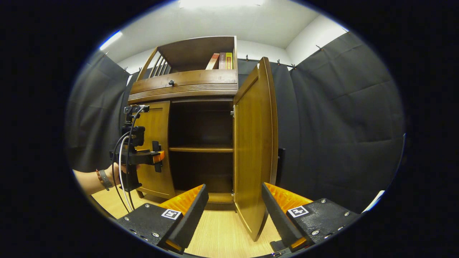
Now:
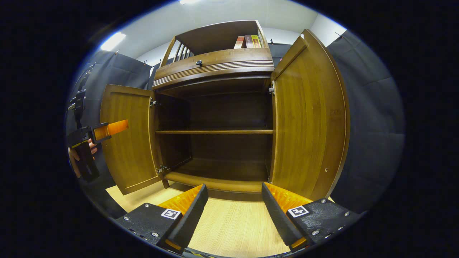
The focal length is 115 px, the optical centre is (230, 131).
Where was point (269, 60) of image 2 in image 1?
[234, 83]
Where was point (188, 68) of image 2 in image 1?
[161, 86]
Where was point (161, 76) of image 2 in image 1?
[137, 91]
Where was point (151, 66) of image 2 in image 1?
[130, 74]
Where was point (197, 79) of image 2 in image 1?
[169, 98]
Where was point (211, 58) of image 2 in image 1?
[183, 78]
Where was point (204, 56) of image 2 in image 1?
[177, 76]
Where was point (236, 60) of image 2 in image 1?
[205, 82]
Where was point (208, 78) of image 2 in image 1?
[179, 98]
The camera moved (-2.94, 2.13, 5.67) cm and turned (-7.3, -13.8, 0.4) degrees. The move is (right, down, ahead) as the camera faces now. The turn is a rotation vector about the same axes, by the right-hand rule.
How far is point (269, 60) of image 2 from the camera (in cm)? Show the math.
Same point in image 1: (234, 83)
Lens distortion: too large to triangulate
Estimated depth ≈ 34.8 cm
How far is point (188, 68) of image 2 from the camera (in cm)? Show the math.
Same point in image 1: (161, 86)
Lens distortion: too large to triangulate
Estimated depth ≈ 42.0 cm
